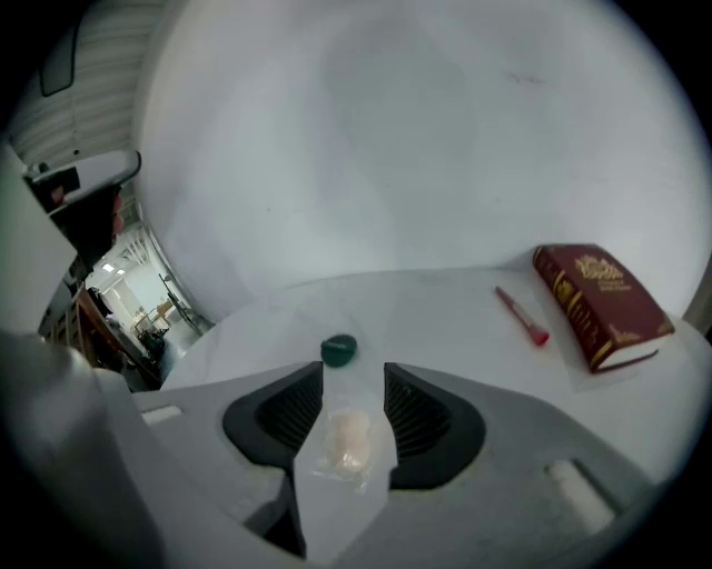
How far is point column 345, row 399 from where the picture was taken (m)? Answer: 0.173 metres
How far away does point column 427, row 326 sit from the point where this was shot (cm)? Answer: 22.1 centimetres
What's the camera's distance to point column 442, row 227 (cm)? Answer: 27.0 centimetres
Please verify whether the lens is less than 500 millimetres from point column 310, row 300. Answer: Yes
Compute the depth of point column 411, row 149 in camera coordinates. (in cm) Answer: 21.7 centimetres
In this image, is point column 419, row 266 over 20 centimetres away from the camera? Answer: Yes
